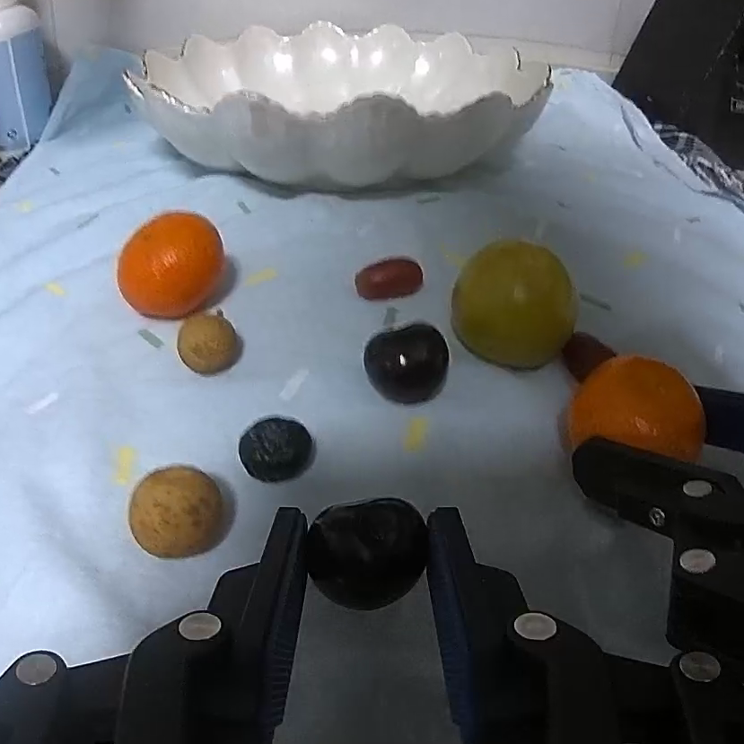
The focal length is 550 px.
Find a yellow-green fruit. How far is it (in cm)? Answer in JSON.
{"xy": [514, 303], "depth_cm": 18.3}
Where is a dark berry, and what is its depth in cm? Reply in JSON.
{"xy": [275, 449], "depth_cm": 16.0}
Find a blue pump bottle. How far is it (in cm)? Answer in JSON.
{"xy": [12, 61], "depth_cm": 30.4}
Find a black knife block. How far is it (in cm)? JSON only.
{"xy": [723, 52], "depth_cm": 35.3}
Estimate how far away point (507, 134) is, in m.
0.290
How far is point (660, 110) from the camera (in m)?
0.457
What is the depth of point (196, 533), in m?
0.137
